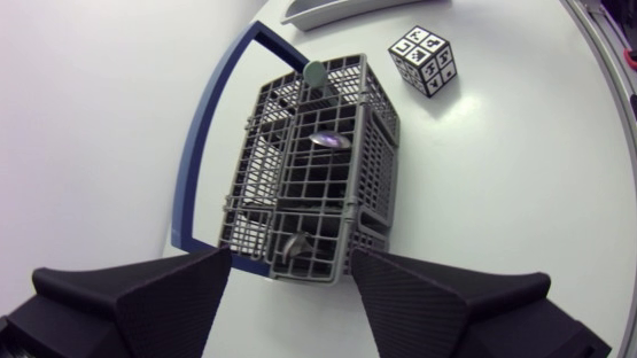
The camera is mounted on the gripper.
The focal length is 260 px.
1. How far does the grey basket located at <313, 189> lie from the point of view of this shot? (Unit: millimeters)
225
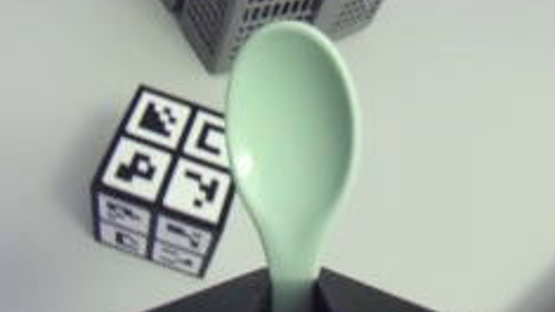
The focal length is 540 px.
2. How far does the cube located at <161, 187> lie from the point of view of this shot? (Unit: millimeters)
223
